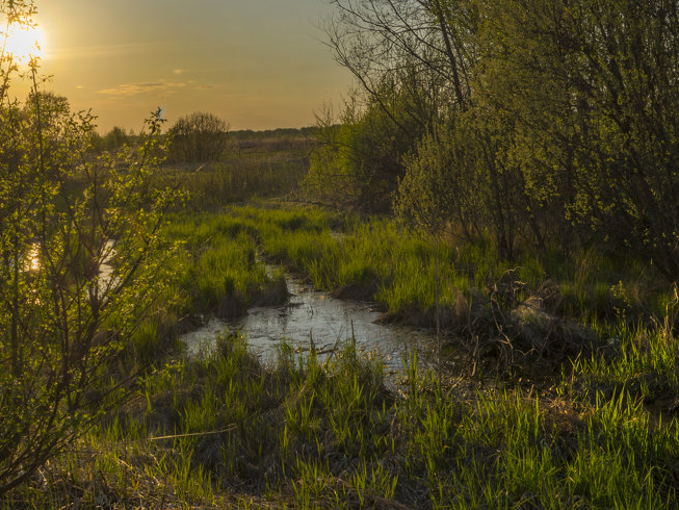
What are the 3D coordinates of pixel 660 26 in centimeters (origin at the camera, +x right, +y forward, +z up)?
(296, 629, 211)

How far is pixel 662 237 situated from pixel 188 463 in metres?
5.78

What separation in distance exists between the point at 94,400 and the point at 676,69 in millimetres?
6017

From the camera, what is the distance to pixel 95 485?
376 centimetres

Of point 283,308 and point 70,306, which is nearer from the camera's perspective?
point 70,306

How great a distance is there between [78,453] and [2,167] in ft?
5.72

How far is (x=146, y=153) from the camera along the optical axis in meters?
3.27

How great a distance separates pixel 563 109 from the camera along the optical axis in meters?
7.33

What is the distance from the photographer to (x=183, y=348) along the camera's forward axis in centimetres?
757

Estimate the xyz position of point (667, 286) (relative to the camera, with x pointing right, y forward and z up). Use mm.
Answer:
(3741, 8072, -345)

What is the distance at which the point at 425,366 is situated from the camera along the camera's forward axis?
6.81m

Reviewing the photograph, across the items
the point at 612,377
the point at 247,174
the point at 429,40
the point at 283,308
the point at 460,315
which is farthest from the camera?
the point at 247,174

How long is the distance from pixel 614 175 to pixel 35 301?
6234 mm

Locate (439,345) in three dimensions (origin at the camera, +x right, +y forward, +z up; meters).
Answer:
(0.80, 5.67, -0.71)

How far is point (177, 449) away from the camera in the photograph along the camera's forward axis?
192 inches

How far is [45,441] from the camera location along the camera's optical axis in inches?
123

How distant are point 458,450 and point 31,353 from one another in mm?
2814

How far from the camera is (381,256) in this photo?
10.6 meters

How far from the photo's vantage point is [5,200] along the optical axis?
10.4ft

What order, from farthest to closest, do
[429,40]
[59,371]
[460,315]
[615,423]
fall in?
[429,40] > [460,315] > [615,423] > [59,371]

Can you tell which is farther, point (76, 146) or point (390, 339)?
point (390, 339)

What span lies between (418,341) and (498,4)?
3.82 metres
